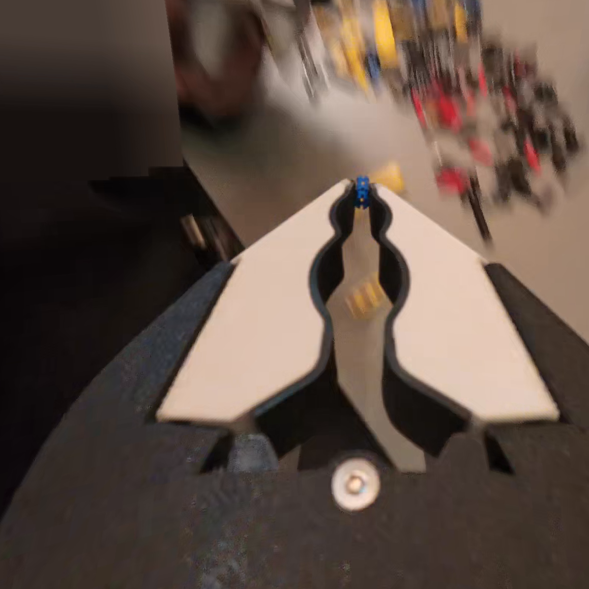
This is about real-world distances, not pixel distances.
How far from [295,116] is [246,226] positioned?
0.090 meters

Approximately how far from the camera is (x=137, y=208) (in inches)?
12.24

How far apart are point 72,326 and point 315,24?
271 millimetres

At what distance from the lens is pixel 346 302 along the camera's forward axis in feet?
0.824

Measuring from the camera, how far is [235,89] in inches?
10.23

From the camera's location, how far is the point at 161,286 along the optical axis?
0.312m

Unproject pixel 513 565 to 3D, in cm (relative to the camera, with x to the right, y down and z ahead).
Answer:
(2.5, 3.0, 4.7)

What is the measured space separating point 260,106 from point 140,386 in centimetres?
26.8

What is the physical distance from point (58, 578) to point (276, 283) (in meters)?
0.054

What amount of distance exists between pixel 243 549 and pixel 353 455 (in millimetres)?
215

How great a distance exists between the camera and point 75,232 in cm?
28.2

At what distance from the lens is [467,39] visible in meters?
0.260

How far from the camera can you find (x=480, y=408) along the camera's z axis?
6.5cm

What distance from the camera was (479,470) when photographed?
0.191 ft

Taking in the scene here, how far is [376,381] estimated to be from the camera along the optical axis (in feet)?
0.782

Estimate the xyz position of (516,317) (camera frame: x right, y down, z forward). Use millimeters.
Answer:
(44, 5, 77)

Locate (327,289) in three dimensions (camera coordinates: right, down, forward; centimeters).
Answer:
(0.9, -0.2, 10.6)
